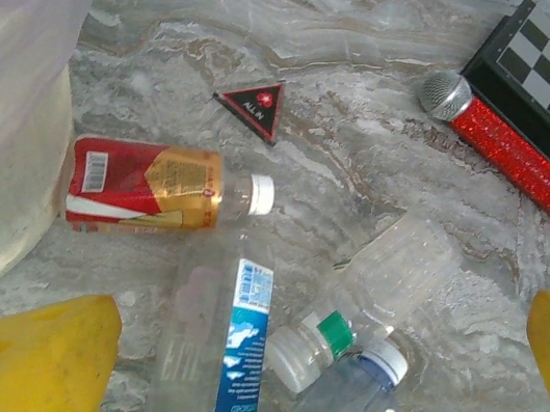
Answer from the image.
Euclidean distance to the gripper's fingertips: which is smaller, that of the small red-and-black triangle or that of the long red bar? Name the object. -> the small red-and-black triangle
Could the fingertips reach the red-labelled bottle by traveling at most 30 cm in a straight line? True or false? -> true
